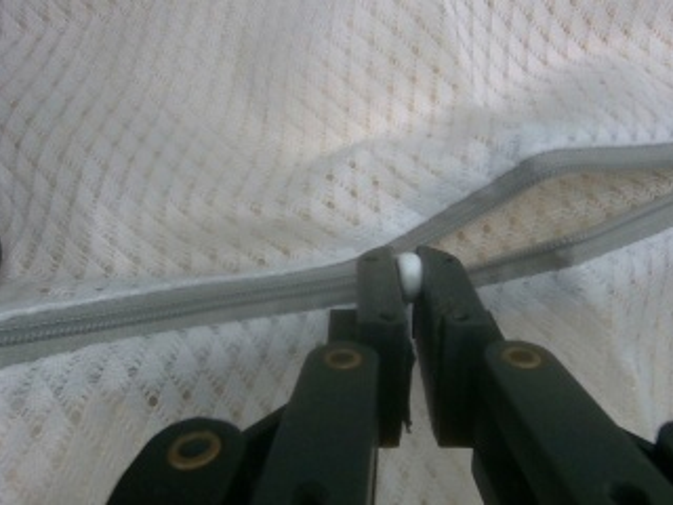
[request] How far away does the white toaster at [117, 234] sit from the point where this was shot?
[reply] I can't see the white toaster here.
